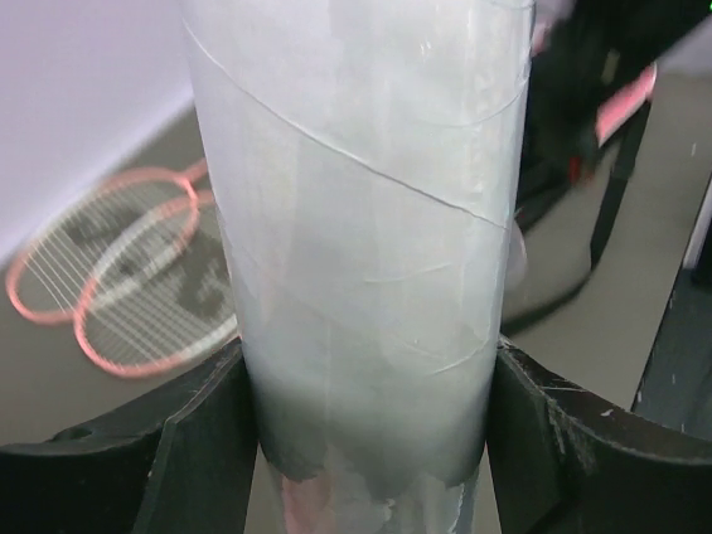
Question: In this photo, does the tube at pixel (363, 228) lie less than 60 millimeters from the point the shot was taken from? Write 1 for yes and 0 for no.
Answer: 0

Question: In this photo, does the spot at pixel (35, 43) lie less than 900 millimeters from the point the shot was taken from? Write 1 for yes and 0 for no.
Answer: 1

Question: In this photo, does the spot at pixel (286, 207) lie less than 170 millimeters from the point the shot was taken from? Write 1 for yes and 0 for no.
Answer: 1

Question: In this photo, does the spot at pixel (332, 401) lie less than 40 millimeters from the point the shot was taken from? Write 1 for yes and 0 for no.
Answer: 0

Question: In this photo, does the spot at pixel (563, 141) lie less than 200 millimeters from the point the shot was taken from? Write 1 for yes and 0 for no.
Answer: 0

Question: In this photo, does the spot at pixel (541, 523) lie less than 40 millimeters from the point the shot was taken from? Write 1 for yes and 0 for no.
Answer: 0

